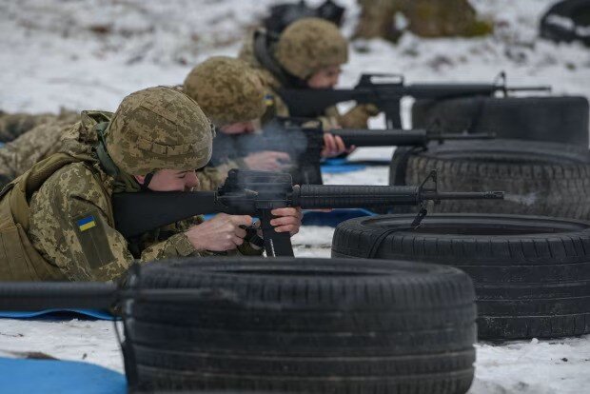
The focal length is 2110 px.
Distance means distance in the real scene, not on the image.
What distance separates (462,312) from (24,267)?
2.85 meters

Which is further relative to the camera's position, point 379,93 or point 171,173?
point 379,93

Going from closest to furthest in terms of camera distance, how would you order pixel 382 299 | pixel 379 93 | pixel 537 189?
pixel 382 299, pixel 537 189, pixel 379 93

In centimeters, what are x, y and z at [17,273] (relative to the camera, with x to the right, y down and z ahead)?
(-109, 30, 827)

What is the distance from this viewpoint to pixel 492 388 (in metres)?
6.44

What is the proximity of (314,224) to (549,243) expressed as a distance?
5032 millimetres

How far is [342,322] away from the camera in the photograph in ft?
17.8

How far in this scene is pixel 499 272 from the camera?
25.4 feet

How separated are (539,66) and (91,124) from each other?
2167cm

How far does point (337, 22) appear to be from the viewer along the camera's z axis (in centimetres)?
2451

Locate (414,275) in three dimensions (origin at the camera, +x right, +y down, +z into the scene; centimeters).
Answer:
(33, 22, 591)

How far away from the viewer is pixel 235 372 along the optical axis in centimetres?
546

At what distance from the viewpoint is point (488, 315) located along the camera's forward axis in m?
7.76

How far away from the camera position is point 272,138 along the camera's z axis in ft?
43.6

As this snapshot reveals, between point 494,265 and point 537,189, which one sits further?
point 537,189

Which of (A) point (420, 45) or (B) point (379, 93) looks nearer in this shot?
(B) point (379, 93)

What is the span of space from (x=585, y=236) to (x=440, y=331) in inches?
98.2

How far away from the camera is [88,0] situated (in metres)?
33.3

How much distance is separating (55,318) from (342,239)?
1.21 m

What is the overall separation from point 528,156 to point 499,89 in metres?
5.18

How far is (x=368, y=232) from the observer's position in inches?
327

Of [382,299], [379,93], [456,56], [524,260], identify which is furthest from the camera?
[456,56]

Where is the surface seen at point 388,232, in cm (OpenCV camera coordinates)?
(36, 14, 818)
